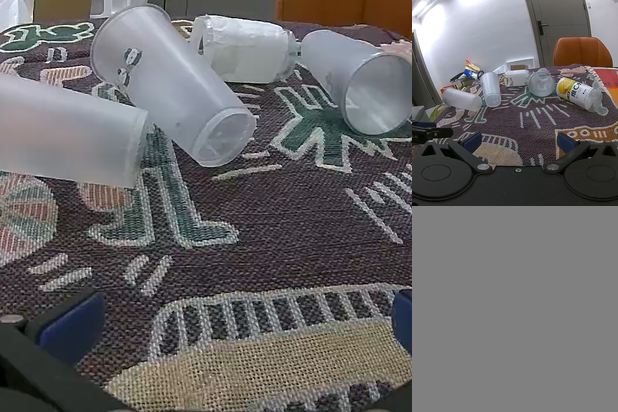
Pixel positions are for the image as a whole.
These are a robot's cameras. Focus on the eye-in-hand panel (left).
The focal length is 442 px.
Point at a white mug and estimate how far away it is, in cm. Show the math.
Position in the image: (246, 48)
Edge pixels: (238, 83), (247, 20)
Span in pixels = sqrt((247 - 238)^2 + (83 - 20)^2) = 64 px
Actual span: about 6.5 cm
Distance = focal length * actual span / span in pixels = 442 * 6.5 / 64 = 44.9 cm
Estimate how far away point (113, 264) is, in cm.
24.7
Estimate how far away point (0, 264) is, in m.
0.23
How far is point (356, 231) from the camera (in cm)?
30.2
